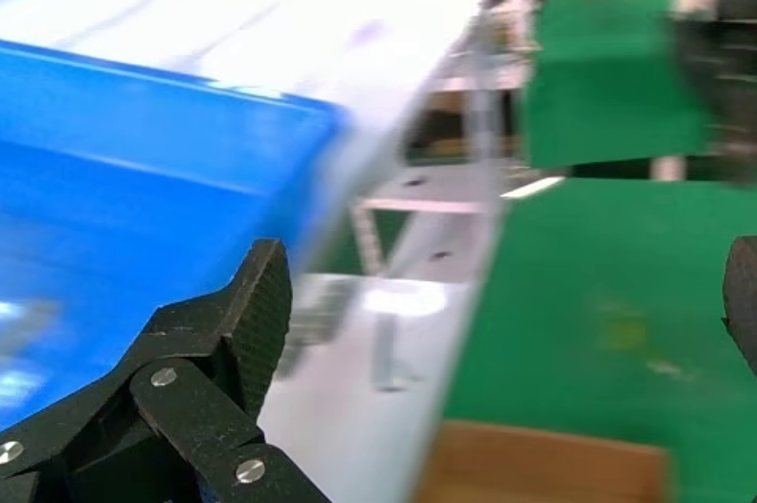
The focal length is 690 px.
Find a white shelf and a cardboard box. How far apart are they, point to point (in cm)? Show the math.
White shelf: at (199, 2), depth ≈ 63.9 cm
Cardboard box: at (546, 481), depth ≈ 53.8 cm
Gap in the image plane ≈ 51.5 cm
Depth gap = 63.9 − 53.8 = 10.1 cm
Straight-line distance = √(gap in the image plane² + depth gap²) = √(51.5² + 10.1²) = 52.5 cm
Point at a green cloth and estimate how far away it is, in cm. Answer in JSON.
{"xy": [639, 285], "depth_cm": 70.3}
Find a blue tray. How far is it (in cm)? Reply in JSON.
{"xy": [104, 142], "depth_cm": 45.7}
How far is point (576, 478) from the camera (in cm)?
53.5
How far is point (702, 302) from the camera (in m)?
0.676
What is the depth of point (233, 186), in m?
0.438
